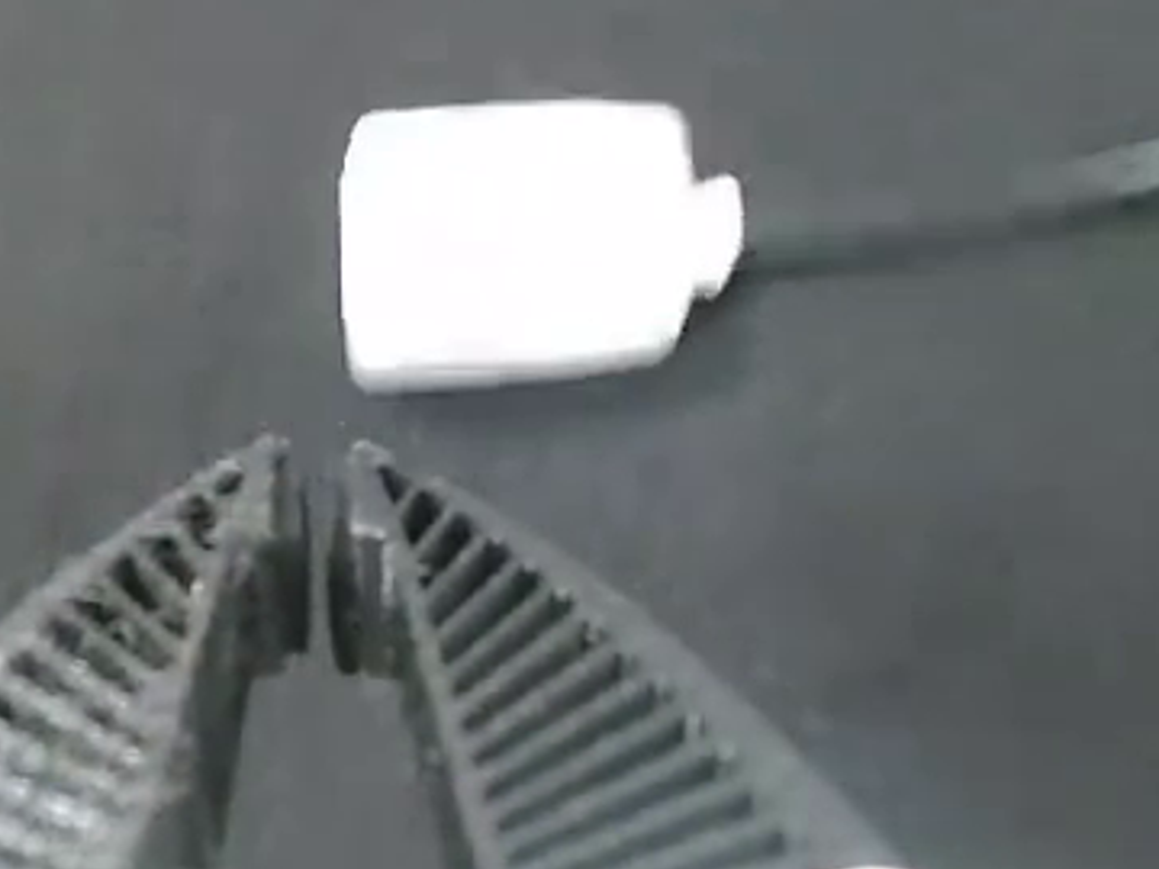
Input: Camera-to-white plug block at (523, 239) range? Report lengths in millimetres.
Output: 201
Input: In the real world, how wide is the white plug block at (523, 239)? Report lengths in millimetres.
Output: 56
